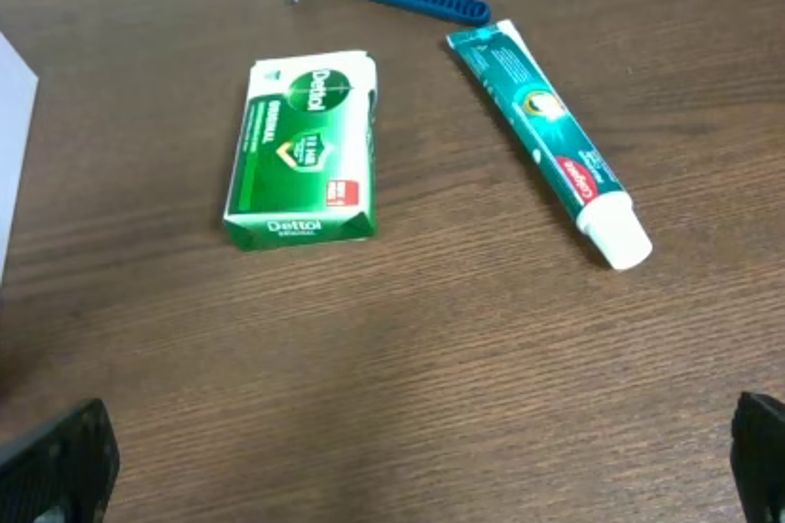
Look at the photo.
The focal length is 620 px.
When passing the green packet at x=304, y=150 over to the toothpaste tube at x=552, y=148, does the object travel leftward in the photo?
No.
If you widened the canvas to add room next to the green packet at x=304, y=150 on the side away from the toothpaste tube at x=552, y=148, which edge would you extend, left or right?
Left.
